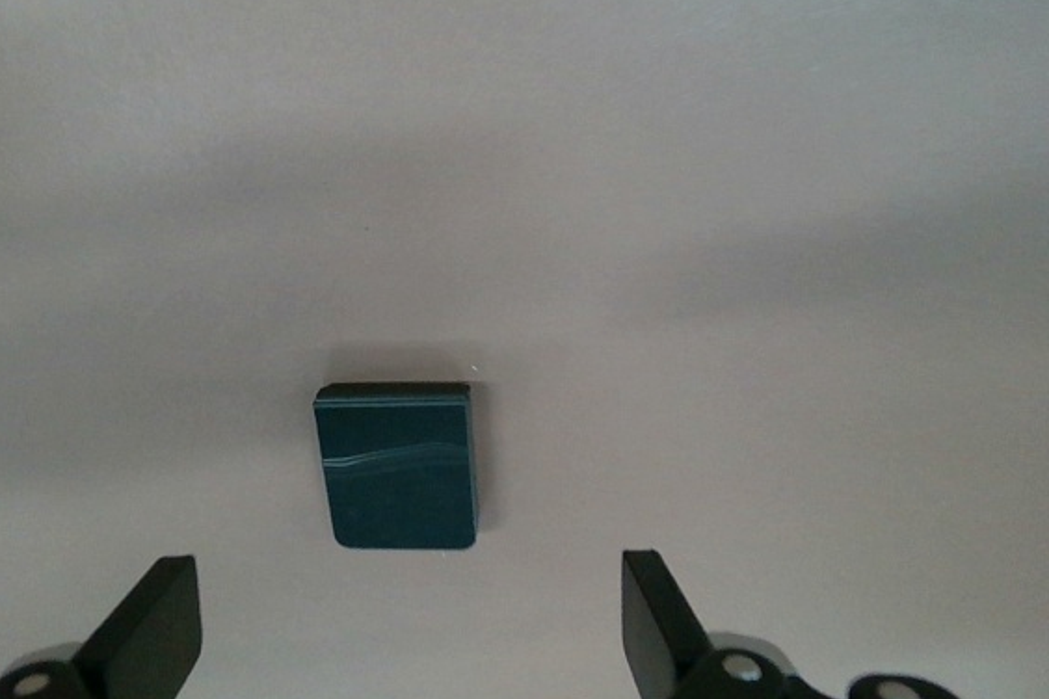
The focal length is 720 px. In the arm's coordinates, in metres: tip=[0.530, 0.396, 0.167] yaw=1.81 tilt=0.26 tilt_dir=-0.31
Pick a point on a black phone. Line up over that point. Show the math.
Black phone: at (400, 465)
Where the gripper would land: (480, 314)
Gap right in the image: about -0.034 m
Gap up in the image: about -0.068 m
Image right, in the arm's axes = (cos(yaw), sin(yaw)) = (cos(1.81), sin(1.81)) = (-0.237, 0.972)
Image up, in the arm's axes = (-sin(yaw), cos(yaw)) = (-0.972, -0.237)
Move = gap right * image right + gap up * image up = -0.034 * (-0.237, 0.972) + (-0.068) * (-0.972, -0.237) = (0.074, -0.017) m
Target = tip + move = (0.530, 0.396) + (0.074, -0.017) = (0.604, 0.379) m
Length of the move = sqrt(0.074^2 + (-0.017)^2) = 0.076 m
Lined up before the move (within 0.02 m)? 0.076 >= 0.02, so no
